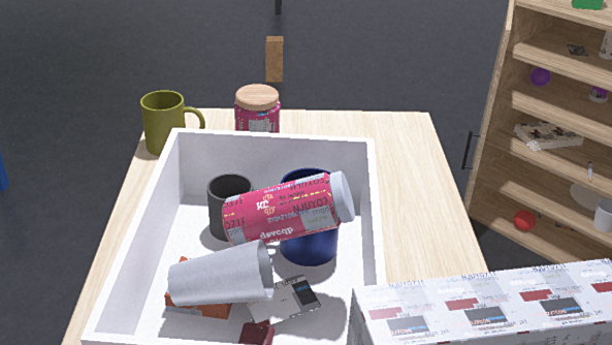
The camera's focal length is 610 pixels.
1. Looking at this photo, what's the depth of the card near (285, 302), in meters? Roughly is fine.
0.77 metres
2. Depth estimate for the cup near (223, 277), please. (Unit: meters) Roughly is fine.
0.70 metres
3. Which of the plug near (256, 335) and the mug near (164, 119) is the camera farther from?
The mug
